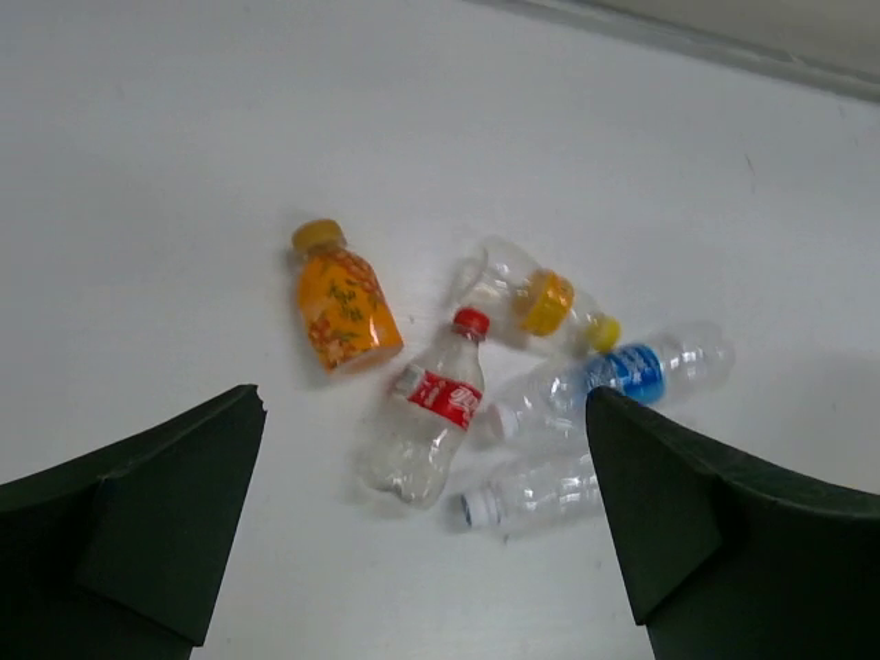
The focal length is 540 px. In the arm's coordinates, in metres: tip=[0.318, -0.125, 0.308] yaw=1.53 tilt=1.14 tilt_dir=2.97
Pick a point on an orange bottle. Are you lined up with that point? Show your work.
Orange bottle: pixel (340, 301)
Going straight down, the gripper lands at: (335, 442)
Gap right in the image ≈ -0.006 m
Gap up in the image ≈ 0.098 m
Image right, in the arm's axes = (cos(yaw), sin(yaw)) = (cos(1.53), sin(1.53)) = (0.041, 0.999)
Image up, in the arm's axes = (-sin(yaw), cos(yaw)) = (-0.999, 0.041)
Move = gap right × image right + gap up × image up = -0.006 × (0.041, 0.999) + 0.098 × (-0.999, 0.041) = (-0.098, -0.002) m
New position = tip + move = (0.318, -0.125) + (-0.098, -0.002) = (0.220, -0.127) m
Length of the move = √((-0.098)² + (-0.002)²) = 0.098 m
Lined up (within 0.02 m)? 0.098 ≥ 0.02, so no
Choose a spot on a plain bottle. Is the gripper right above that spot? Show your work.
Plain bottle: pixel (682, 360)
Going straight down, the gripper lands at: (335, 442)
Gap right in the image ≈ 0.328 m
Gap up in the image ≈ 0.079 m
Image right, in the arm's axes = (cos(yaw), sin(yaw)) = (cos(1.53), sin(1.53)) = (0.041, 0.999)
Image up, in the arm's axes = (-sin(yaw), cos(yaw)) = (-0.999, 0.041)
Move = gap right × image right + gap up × image up = 0.328 × (0.041, 0.999) + 0.079 × (-0.999, 0.041) = (-0.065, 0.331) m
New position = tip + move = (0.318, -0.125) + (-0.065, 0.331) = (0.253, 0.206) m
Length of the move = √((-0.065)² + 0.331²) = 0.337 m
Lined up (within 0.02 m)? 0.337 ≥ 0.02, so no
